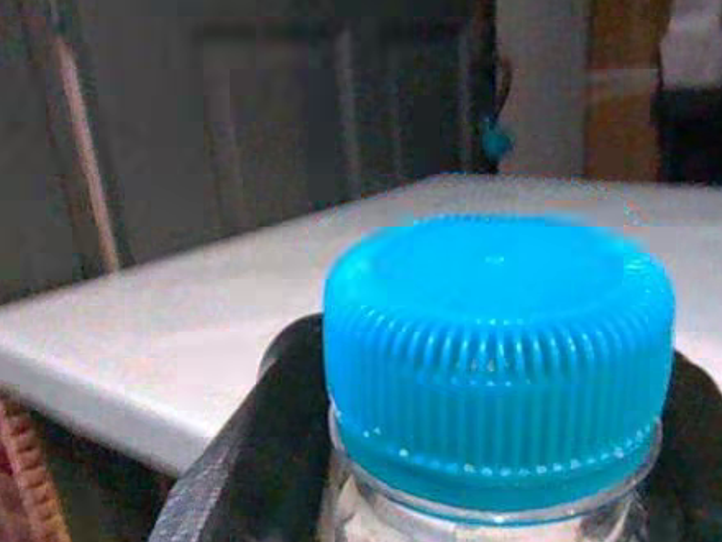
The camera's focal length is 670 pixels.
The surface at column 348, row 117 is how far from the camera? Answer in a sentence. The surface at column 348, row 117 sits about 934 mm away.
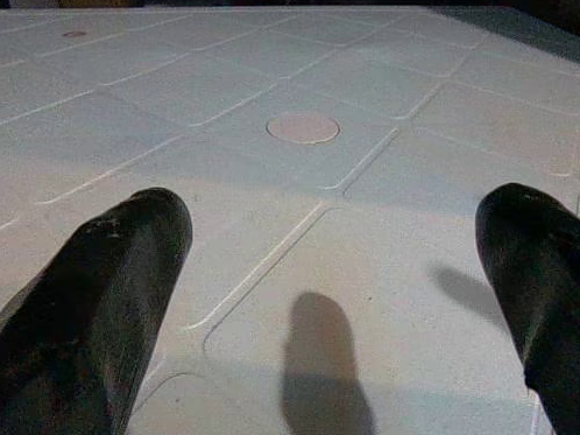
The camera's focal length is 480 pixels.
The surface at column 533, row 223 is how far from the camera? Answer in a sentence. The surface at column 533, row 223 sits about 82 mm away.
